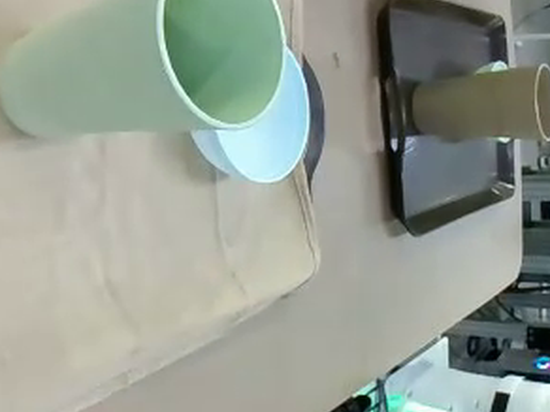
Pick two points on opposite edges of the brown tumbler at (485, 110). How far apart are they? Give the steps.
Actual size ≈ 7.4 cm
Edges: (485, 72), (485, 136)
Apparent size = 136 - 72 = 64 px
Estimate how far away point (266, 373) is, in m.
0.61
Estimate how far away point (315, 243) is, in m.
0.61
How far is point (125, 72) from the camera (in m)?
0.28
